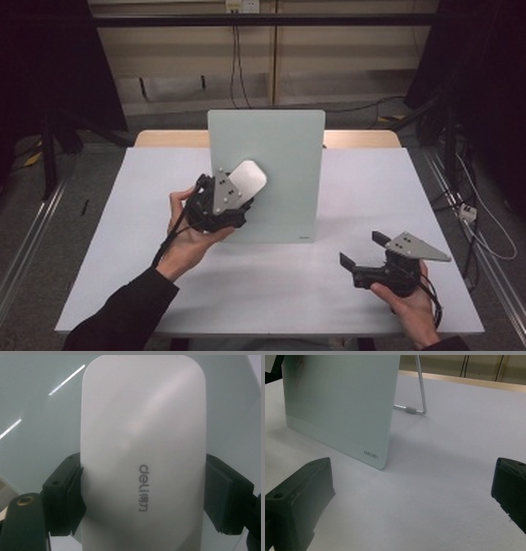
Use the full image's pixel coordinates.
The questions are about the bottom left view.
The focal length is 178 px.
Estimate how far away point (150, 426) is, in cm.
8.1
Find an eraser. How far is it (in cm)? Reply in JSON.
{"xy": [143, 436], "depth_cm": 8.1}
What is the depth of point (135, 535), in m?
0.086
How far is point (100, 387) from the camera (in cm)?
8.3
